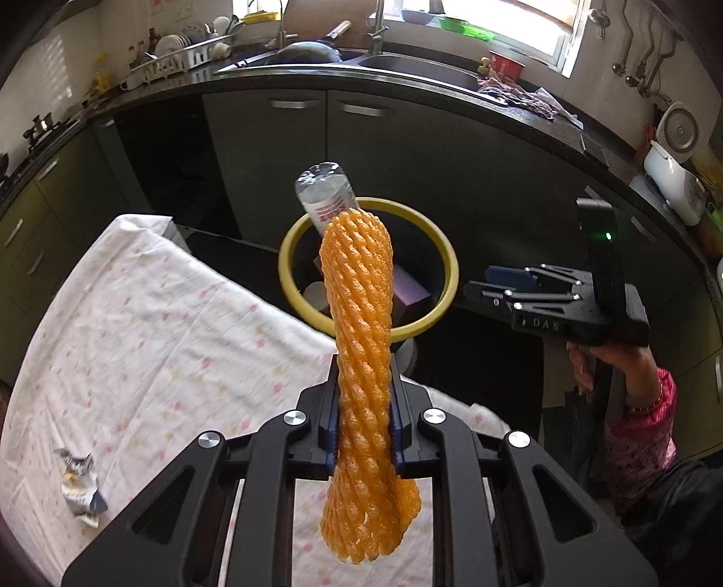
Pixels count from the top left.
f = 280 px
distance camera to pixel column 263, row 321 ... 0.242 meters
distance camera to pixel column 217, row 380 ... 0.209 meters
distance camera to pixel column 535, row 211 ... 0.569 meters
